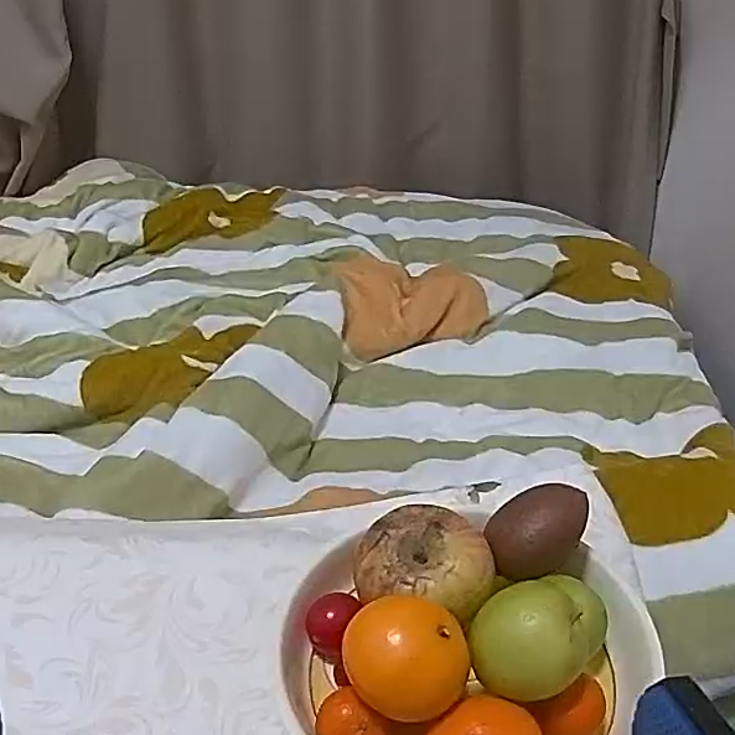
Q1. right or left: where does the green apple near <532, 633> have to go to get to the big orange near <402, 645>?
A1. Left.

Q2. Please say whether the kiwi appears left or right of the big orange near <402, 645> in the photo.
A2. Right.

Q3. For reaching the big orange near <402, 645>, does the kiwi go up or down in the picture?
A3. Down.

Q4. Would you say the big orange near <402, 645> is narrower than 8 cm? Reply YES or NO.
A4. YES.

